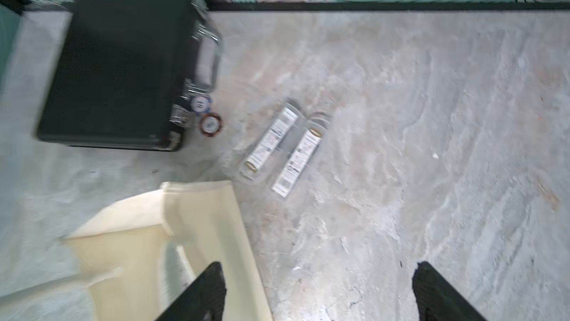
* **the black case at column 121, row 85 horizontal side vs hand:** left
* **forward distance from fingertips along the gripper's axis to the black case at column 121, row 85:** 0.303m
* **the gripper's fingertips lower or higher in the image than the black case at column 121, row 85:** lower
